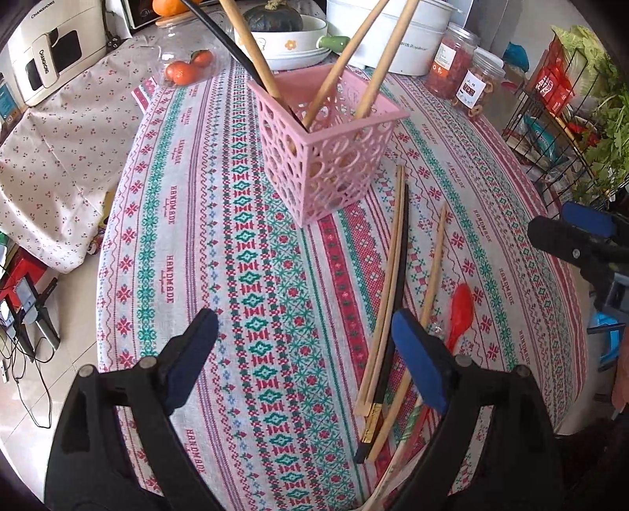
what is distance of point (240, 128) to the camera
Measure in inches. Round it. The camera is 10 inches from point (240, 128).
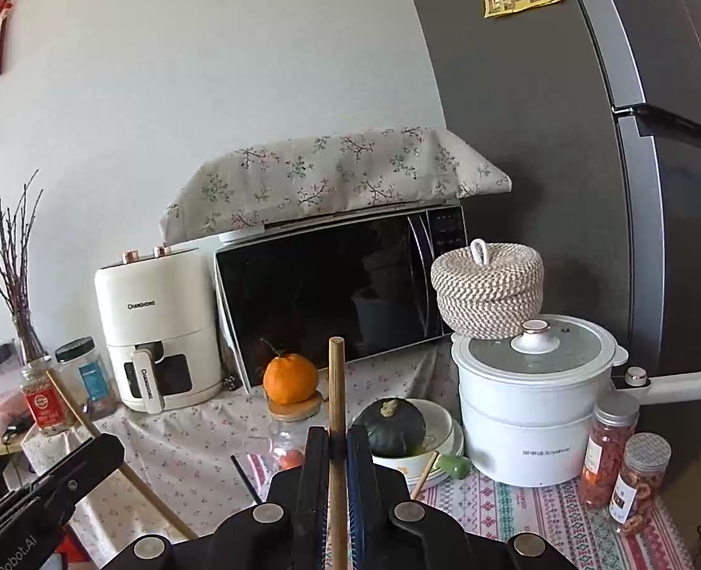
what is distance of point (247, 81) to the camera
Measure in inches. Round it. The camera is 34 inches from point (247, 81).
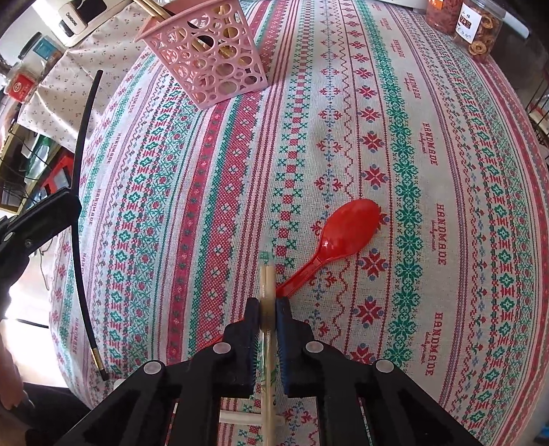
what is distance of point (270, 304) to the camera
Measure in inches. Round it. The camera is 4 inches from point (270, 304).
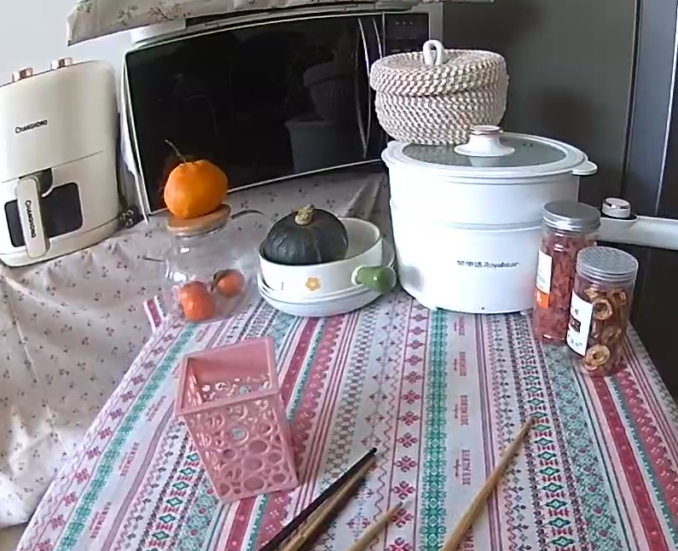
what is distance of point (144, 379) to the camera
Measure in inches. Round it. The camera is 22 inches from point (144, 379).
